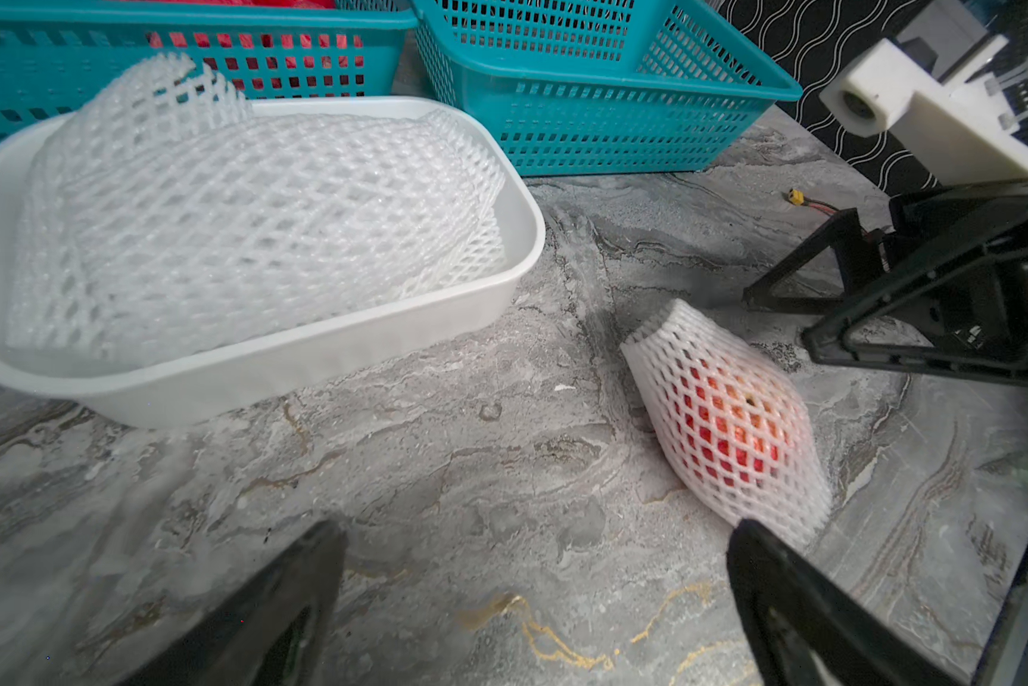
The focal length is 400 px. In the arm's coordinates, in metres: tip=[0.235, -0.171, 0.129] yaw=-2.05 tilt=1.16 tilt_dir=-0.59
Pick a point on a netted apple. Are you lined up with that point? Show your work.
Netted apple: pixel (729, 415)
Where the gripper would land, going straight down: (474, 602)
Error right in the picture ≈ 0.112 m
Error up in the picture ≈ 0.072 m
Picture right, in the arm's axes = (cos(yaw), sin(yaw)) = (cos(-2.05), sin(-2.05)) = (-0.461, -0.887)
Picture up, in the arm's axes = (-sin(yaw), cos(yaw)) = (0.887, -0.461)
Move = error right × picture right + error up × picture up = 0.112 × (-0.461, -0.887) + 0.072 × (0.887, -0.461) = (0.012, -0.133) m
Target = tip + move = (0.235, -0.171) + (0.012, -0.133) = (0.247, -0.304) m
Length of the move = √(0.012² + (-0.133)²) = 0.134 m
Lined up (within 0.02 m)? 0.134 ≥ 0.02, so no
